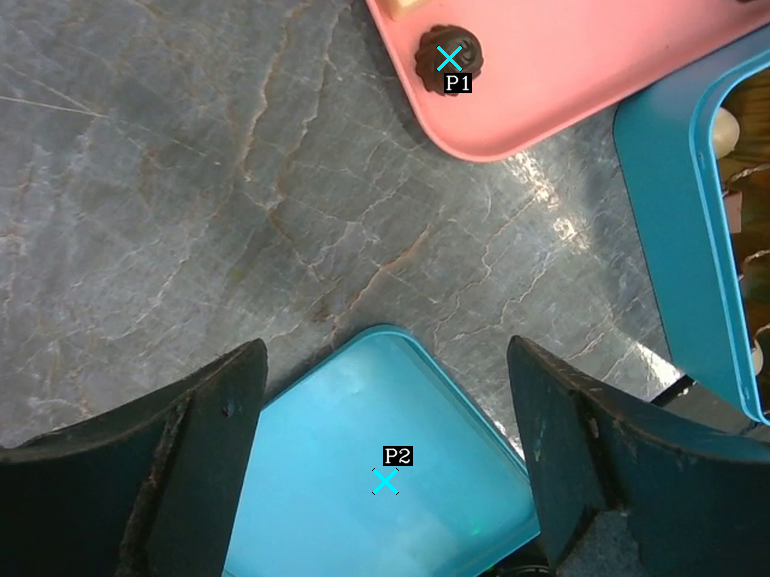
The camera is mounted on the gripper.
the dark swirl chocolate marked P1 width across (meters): 0.03
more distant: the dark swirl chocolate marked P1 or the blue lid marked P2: blue lid
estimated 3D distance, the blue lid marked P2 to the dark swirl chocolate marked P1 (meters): 0.23
